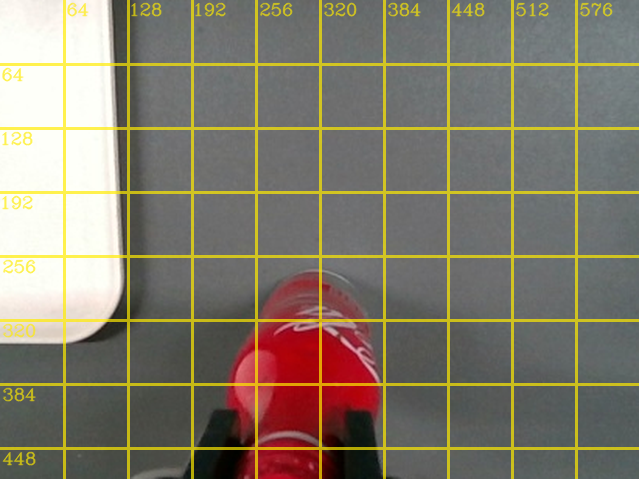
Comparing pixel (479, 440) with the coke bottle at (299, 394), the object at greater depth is pixel (479, 440).
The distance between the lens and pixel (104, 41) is 0.295 metres.
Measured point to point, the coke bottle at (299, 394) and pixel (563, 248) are 0.190 metres apart.
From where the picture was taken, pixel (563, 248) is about 0.300 metres away.
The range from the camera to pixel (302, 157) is 0.300 metres.
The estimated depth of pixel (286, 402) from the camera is 0.160 metres.
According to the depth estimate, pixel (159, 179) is 0.304 metres from the camera.
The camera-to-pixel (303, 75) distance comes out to 0.295 metres.
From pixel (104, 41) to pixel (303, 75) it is 0.100 metres.
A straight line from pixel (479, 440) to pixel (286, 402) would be 0.188 metres long.
